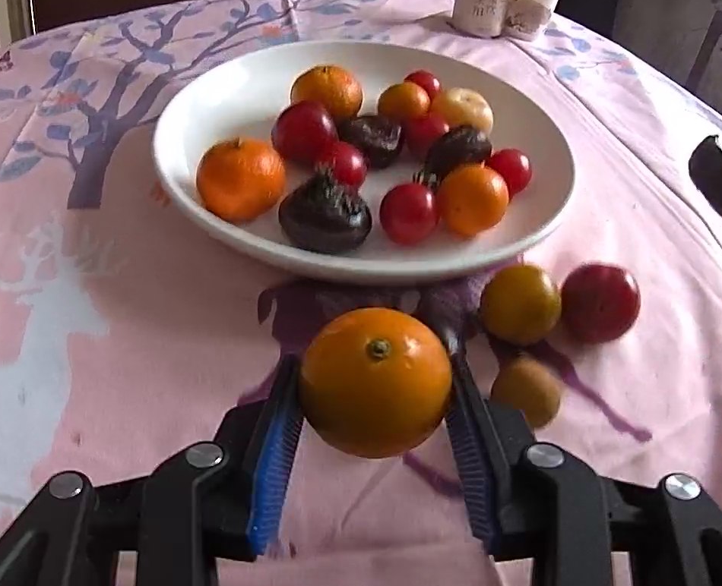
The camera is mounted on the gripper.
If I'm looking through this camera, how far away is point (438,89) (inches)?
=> The camera is separated from point (438,89) by 12.3 in.
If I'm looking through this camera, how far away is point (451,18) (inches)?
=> The camera is separated from point (451,18) by 20.3 in.
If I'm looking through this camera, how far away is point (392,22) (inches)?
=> The camera is separated from point (392,22) by 19.0 in.
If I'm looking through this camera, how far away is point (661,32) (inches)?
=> The camera is separated from point (661,32) by 46.4 in.
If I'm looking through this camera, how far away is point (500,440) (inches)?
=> The camera is separated from point (500,440) by 3.4 in.
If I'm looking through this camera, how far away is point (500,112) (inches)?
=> The camera is separated from point (500,112) by 12.3 in.
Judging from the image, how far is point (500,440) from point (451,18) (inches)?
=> Measured point to point, point (500,440) and point (451,18) are 22.8 in apart.
